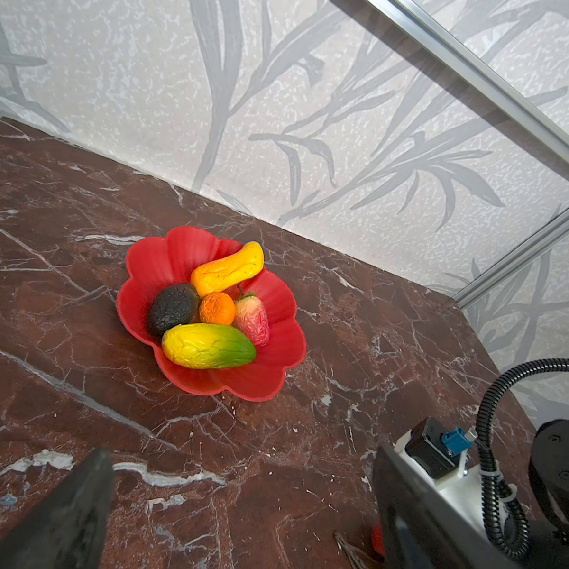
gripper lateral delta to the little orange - 28 millimeters left
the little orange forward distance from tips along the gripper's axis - 299 millimeters
